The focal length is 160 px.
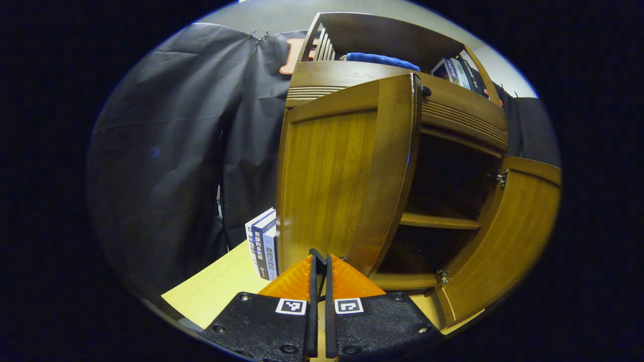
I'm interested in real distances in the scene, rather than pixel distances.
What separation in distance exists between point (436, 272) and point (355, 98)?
0.668 m

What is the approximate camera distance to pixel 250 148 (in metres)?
0.655

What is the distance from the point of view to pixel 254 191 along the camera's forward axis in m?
0.737

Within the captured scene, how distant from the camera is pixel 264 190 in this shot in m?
0.753

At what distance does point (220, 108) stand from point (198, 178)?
1.103 feet

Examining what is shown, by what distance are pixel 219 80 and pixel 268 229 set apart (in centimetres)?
72.3

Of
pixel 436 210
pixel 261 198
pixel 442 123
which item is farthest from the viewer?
pixel 261 198

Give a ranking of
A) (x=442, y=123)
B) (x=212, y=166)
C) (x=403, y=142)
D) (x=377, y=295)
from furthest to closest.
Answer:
(x=212, y=166) → (x=442, y=123) → (x=403, y=142) → (x=377, y=295)

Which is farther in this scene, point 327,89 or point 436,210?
point 436,210

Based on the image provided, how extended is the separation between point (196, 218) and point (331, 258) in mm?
725

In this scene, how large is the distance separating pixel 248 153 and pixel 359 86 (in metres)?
0.642

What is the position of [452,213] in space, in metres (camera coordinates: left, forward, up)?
(-0.384, 0.352, -0.104)

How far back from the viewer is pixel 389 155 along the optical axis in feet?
0.375

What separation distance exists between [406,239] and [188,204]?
3.306 feet

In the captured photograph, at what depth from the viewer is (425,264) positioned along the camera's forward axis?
0.477 meters

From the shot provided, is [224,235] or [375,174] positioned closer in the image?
[375,174]

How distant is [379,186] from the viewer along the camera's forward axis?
12.4 cm

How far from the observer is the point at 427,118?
0.238 m

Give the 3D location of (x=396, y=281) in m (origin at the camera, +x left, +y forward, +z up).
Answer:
(-0.252, 0.409, -0.384)

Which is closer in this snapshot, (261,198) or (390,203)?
(390,203)

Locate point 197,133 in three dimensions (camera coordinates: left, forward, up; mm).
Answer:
(473, 448, 211)

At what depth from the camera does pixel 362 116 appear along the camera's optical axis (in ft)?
0.466

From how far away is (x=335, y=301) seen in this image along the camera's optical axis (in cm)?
6.6
